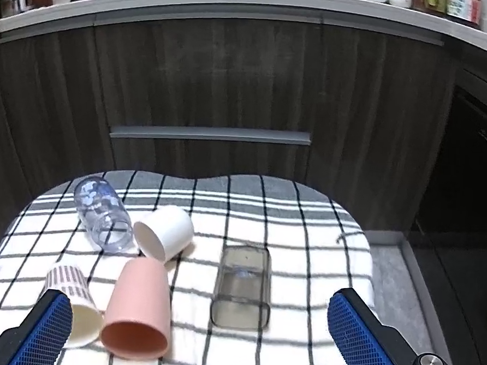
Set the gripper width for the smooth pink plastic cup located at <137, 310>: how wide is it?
68 mm
